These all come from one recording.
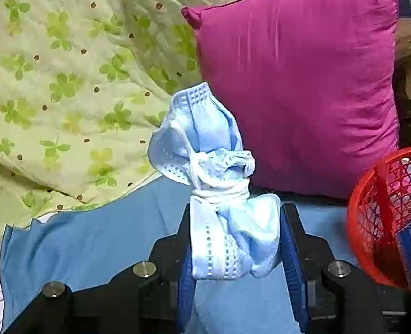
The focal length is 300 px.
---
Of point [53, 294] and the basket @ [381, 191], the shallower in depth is point [53, 294].
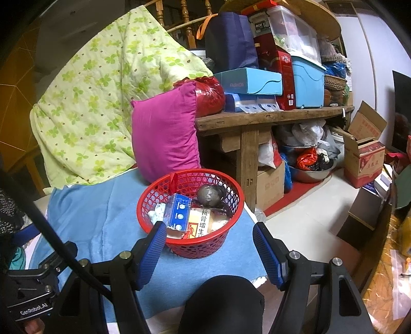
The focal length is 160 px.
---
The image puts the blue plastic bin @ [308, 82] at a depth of 0.658m.
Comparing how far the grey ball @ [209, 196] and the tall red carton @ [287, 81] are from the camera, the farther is the tall red carton.
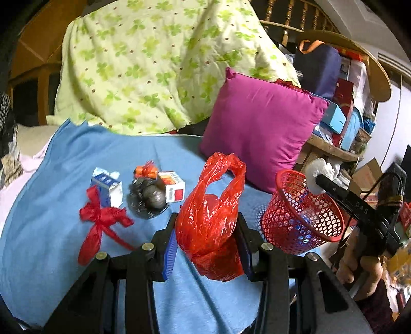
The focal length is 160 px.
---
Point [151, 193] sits 0.324m from the camera.
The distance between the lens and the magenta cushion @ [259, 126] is 0.437m.
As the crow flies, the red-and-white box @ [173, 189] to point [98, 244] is 0.207m.
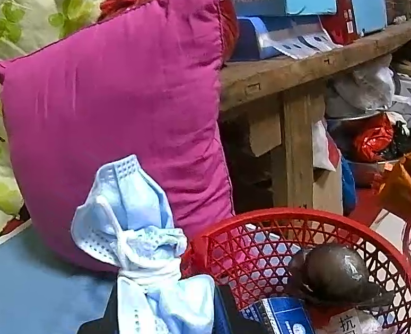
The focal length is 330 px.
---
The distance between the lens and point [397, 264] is 0.253m.
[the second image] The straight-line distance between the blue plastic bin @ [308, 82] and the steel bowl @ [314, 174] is 0.714m.
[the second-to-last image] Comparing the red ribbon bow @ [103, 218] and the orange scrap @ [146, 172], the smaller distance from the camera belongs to the red ribbon bow.
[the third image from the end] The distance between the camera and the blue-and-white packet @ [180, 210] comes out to 0.310m.
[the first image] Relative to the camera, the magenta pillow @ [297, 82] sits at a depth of 0.389m.
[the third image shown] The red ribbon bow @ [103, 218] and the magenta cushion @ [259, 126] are 0.473m apart.
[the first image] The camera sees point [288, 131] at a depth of 0.435m.
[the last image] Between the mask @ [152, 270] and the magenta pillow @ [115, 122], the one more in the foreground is the mask.
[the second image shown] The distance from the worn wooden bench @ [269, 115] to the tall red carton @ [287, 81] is 0.236m.
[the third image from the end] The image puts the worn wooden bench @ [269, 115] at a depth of 0.587m.
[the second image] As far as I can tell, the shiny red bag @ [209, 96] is 0.501m from the camera.
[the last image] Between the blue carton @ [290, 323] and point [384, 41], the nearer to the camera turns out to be the blue carton @ [290, 323].
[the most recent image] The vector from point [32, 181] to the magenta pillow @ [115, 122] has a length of 0.177m.
